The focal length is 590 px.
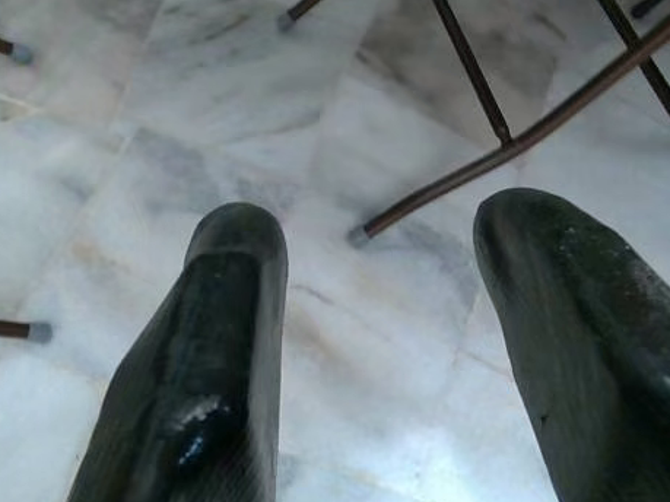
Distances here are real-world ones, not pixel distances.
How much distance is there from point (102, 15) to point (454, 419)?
848 millimetres

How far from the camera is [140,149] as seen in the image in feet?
2.857

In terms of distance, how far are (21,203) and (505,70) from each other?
777 mm

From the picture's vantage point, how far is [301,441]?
71.8 cm

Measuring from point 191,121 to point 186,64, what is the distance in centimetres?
11.2

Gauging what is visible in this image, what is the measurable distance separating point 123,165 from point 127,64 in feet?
0.624

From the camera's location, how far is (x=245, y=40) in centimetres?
96.6

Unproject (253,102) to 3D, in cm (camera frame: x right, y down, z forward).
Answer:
(-13.0, -23.1, 91.5)

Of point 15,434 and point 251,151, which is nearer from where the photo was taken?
point 15,434

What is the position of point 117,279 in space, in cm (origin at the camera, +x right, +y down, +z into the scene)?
(-29.6, 3.8, 78.7)

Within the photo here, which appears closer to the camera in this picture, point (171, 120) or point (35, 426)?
point (35, 426)

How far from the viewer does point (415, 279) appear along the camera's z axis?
2.662ft

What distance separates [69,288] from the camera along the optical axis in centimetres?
77.9

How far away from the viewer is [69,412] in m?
0.715

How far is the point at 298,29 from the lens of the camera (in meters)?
0.982

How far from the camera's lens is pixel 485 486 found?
0.712 m

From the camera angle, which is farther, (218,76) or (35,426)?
(218,76)

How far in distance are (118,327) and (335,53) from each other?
1.802 feet

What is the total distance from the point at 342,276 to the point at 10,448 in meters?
0.461

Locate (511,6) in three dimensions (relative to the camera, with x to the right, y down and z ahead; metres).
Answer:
(0.307, -0.428, 1.033)

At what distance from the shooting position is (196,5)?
99.3 centimetres
